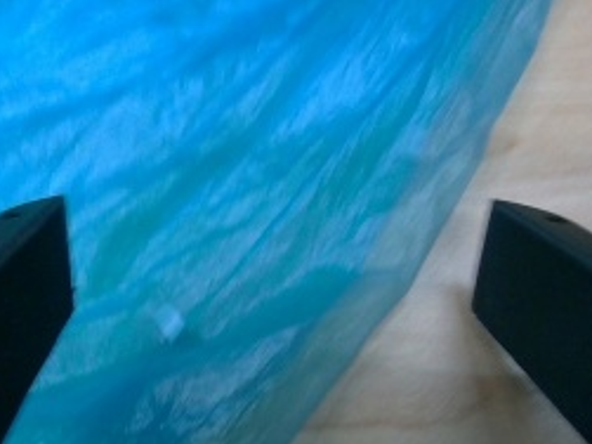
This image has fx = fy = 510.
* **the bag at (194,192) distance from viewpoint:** 13.3 centimeters
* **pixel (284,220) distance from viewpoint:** 12.7 centimeters
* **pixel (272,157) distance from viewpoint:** 13.6 centimeters
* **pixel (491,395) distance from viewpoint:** 10.7 centimeters
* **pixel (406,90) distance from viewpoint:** 14.3 centimeters
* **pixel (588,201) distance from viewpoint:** 12.4 centimeters
